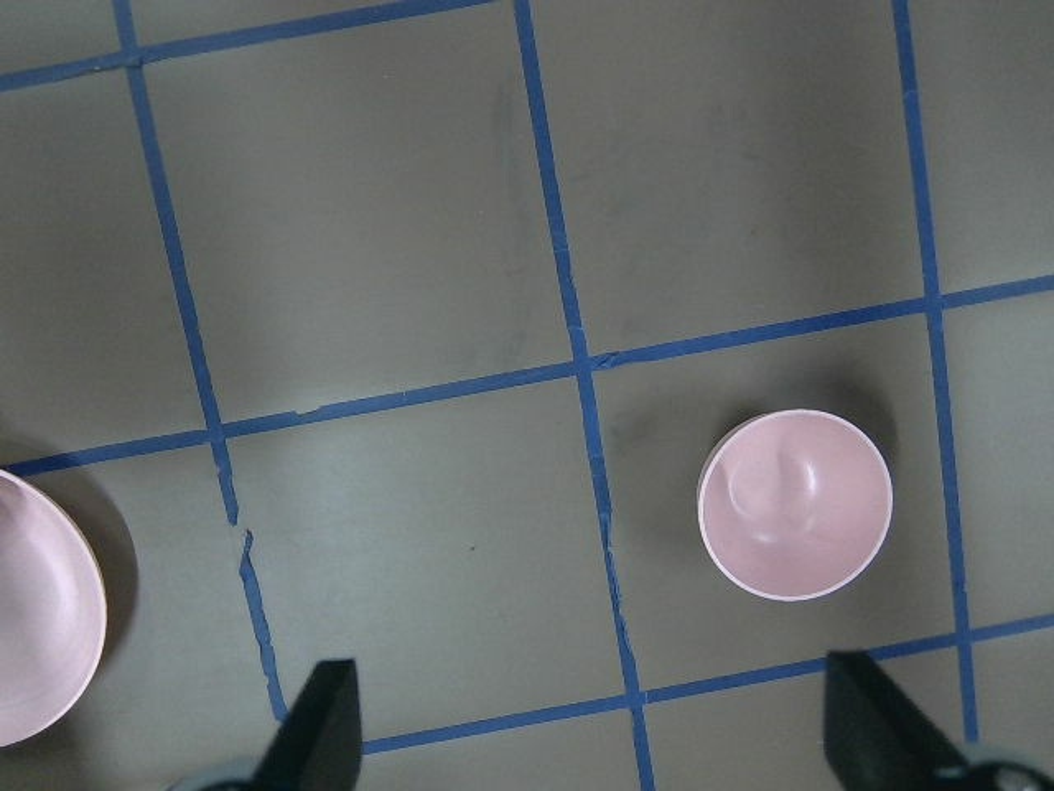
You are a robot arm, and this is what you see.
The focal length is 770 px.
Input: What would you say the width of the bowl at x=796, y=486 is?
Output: 11.9 cm.
